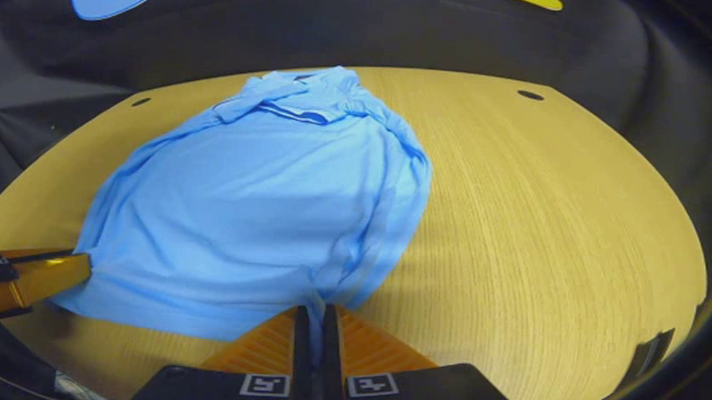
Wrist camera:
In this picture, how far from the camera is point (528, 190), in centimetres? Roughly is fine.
Close to 24 cm.
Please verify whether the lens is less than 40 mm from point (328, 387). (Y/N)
N.
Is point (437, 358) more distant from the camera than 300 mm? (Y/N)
N.
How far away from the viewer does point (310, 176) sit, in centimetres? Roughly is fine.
It's 25 cm away.
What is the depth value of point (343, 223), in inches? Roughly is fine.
It's about 8 in away.
